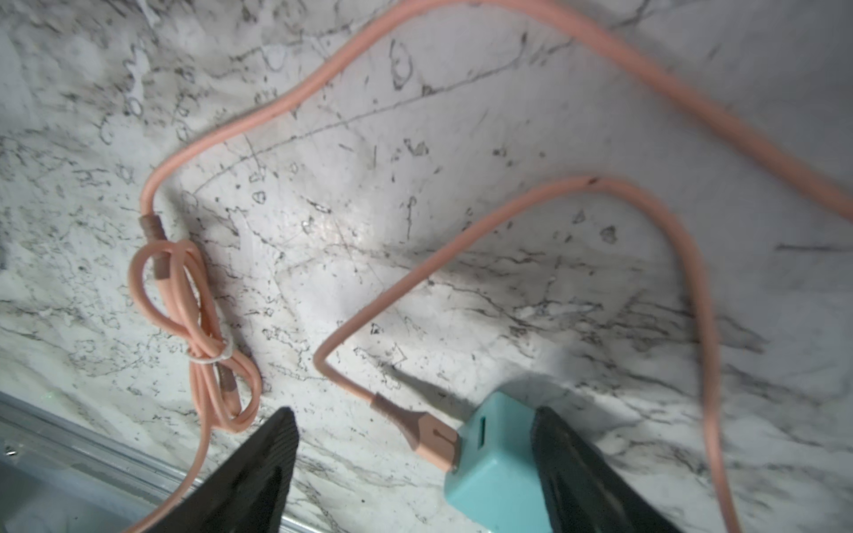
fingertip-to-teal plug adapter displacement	right by 0.026m, down by 0.023m, back by 0.004m
